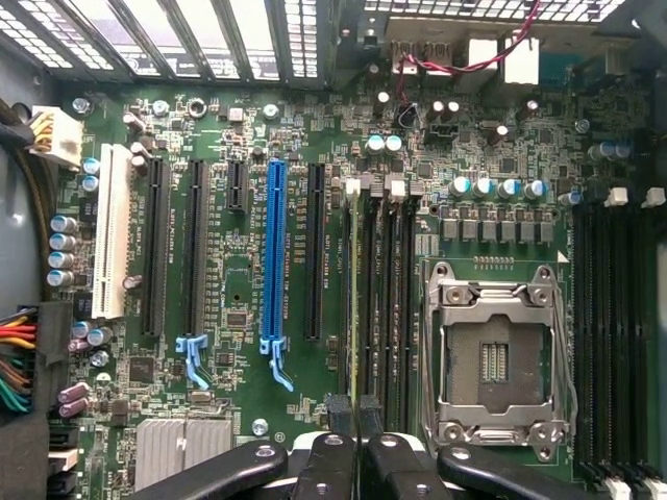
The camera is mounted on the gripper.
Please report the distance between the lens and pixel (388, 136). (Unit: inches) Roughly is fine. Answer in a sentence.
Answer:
I'd say 8 inches.
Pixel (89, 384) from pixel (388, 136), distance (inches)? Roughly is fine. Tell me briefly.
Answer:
About 8 inches.
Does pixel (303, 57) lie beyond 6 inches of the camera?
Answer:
Yep.
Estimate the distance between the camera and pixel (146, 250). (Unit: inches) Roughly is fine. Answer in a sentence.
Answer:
Pixel (146, 250) sits about 8 inches away.
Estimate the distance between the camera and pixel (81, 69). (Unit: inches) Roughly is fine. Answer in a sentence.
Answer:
It's 8 inches away.
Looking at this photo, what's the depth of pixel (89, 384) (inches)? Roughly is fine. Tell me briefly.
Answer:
8 inches or so.
